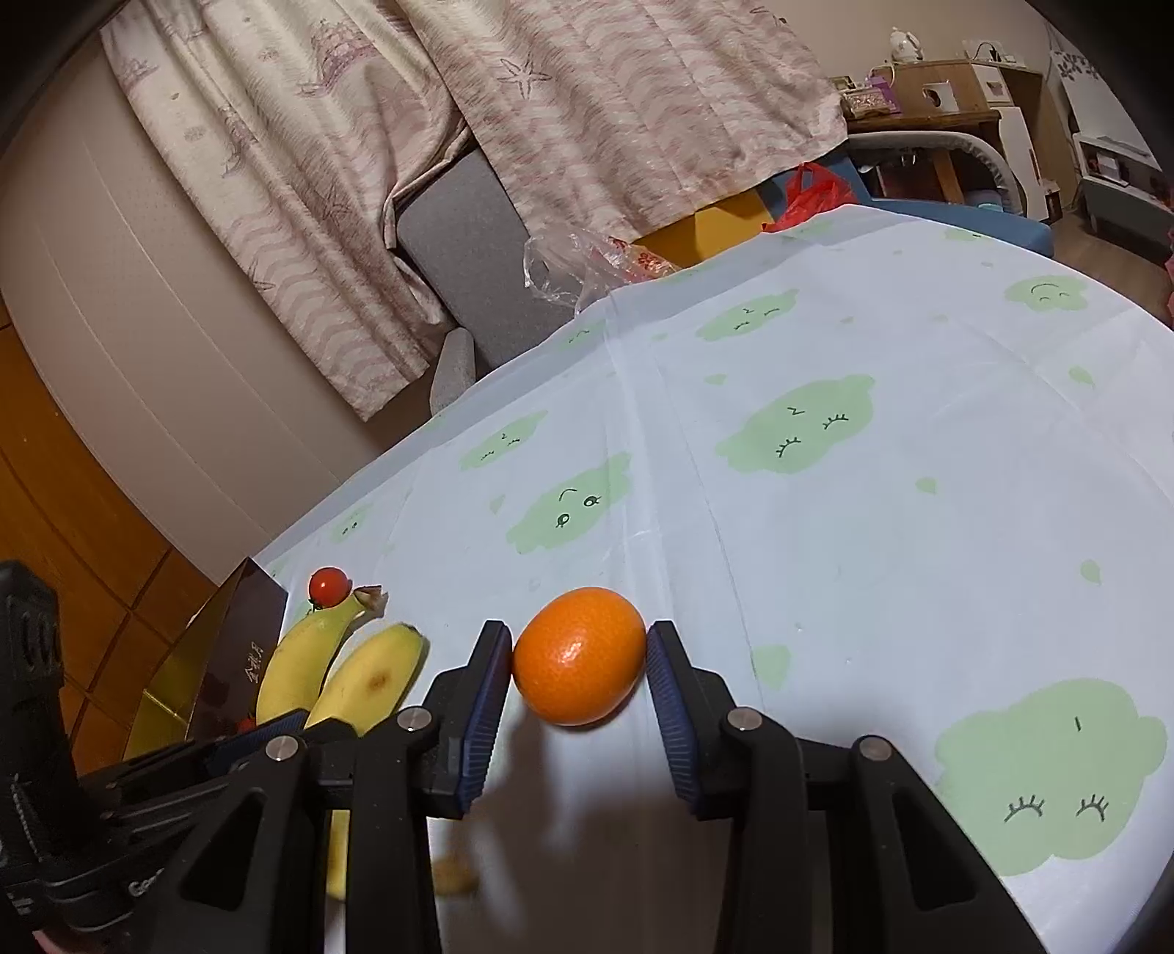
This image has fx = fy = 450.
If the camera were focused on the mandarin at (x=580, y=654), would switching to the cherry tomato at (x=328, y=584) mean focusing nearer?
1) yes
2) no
2) no
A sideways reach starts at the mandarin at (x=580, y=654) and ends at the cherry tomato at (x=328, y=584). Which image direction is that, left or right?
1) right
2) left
2) left
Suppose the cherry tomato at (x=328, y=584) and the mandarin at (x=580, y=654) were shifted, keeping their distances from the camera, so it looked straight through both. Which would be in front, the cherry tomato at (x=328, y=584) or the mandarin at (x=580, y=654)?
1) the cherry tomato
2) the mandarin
2) the mandarin
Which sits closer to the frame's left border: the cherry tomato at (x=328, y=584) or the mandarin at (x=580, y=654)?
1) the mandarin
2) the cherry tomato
2) the cherry tomato
